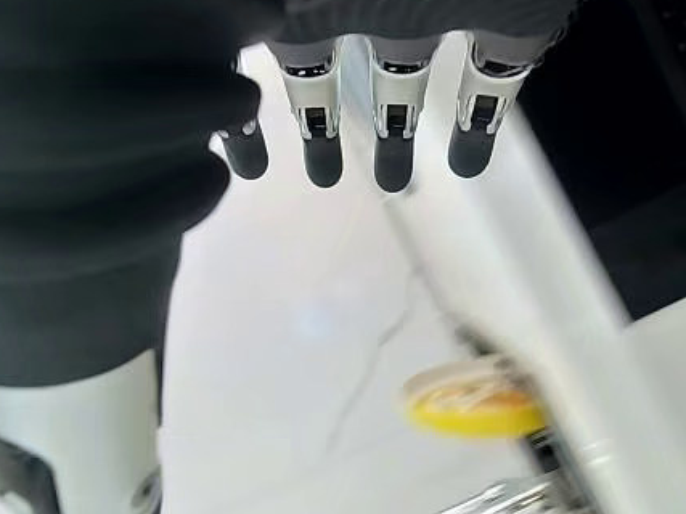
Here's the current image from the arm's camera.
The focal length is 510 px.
### Guess how far point (x=527, y=61) is from the lens. Give it in metres. Return JSON.
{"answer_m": 0.111}

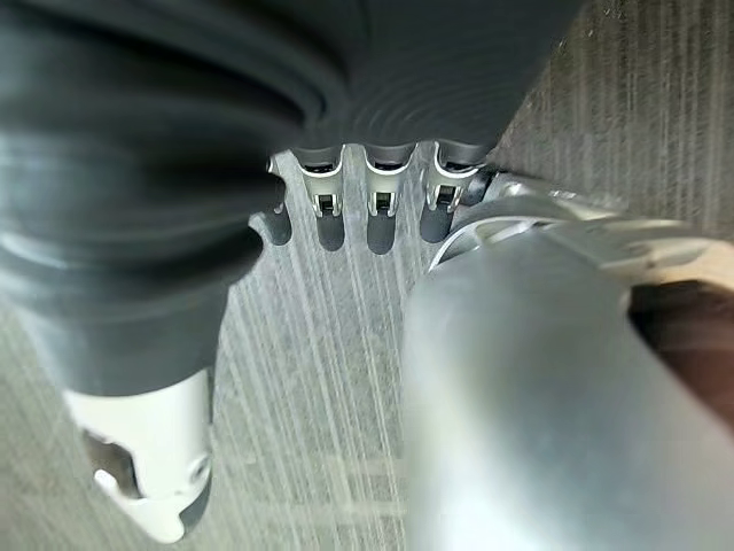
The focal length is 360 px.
### Guess how far point (x=687, y=406) is from the lens. Give it in metres. Return JSON.
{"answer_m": 0.136}

